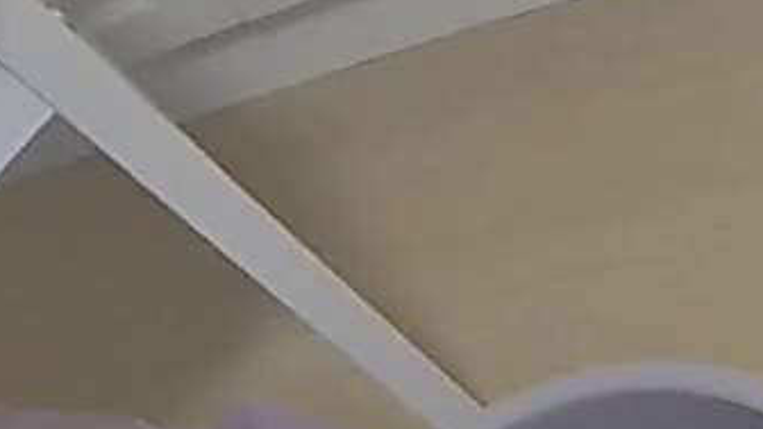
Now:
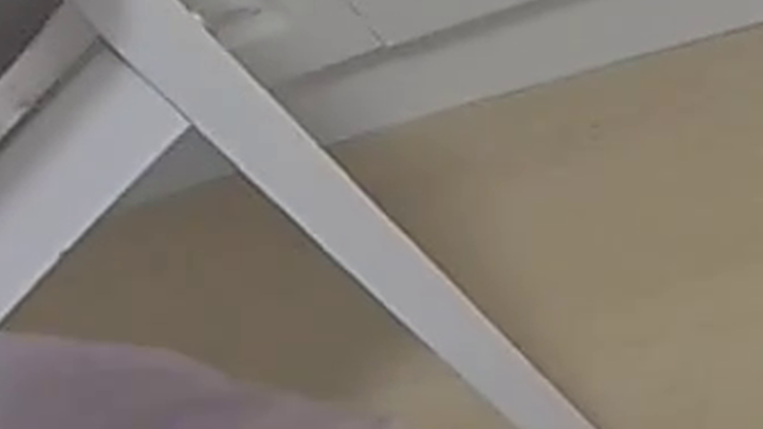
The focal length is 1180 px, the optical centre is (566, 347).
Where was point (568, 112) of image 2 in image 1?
[424, 78]
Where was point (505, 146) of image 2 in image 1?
[357, 112]
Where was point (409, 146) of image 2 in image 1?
[268, 116]
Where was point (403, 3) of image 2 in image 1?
out of view
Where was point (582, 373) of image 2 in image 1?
[439, 325]
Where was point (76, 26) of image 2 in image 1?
out of view
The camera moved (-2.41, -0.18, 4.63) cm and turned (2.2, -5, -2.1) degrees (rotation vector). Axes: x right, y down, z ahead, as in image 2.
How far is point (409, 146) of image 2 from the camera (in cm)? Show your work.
In image 1: (268, 116)
Lens distortion: too large to triangulate
Depth by eye ≈ 89.5 cm
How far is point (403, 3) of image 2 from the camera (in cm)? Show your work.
In image 1: out of view, so can't triangulate
Depth by eye ≈ 77.9 cm
